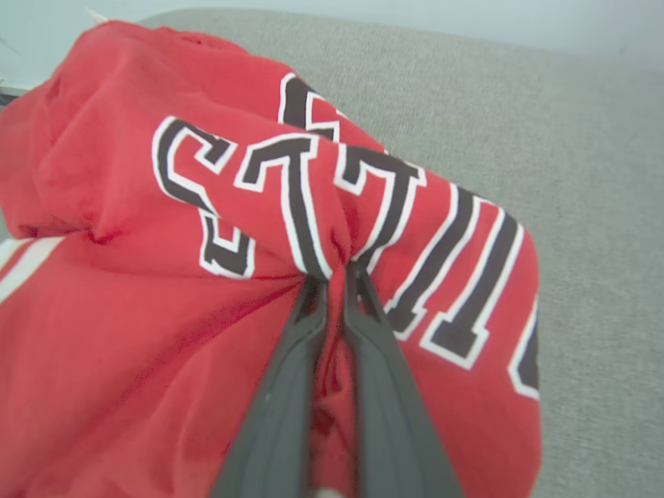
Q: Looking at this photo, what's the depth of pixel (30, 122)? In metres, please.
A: 0.148 metres
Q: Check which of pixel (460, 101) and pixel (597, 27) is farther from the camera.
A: pixel (597, 27)
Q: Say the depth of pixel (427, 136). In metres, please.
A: 0.193 metres
